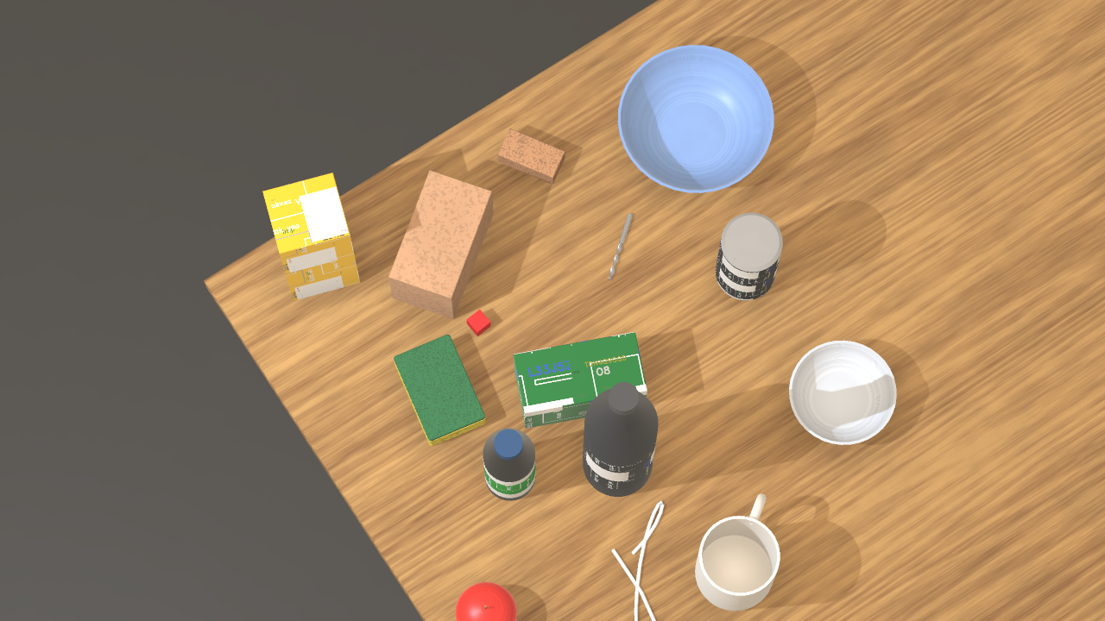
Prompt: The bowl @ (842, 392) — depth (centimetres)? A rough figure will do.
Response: 344 centimetres

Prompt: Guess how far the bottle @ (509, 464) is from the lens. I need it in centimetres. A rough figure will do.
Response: 329 centimetres

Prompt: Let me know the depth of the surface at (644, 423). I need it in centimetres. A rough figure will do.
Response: 321 centimetres

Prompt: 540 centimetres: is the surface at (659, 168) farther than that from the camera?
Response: Nope

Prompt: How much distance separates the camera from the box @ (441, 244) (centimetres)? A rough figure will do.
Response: 340 centimetres

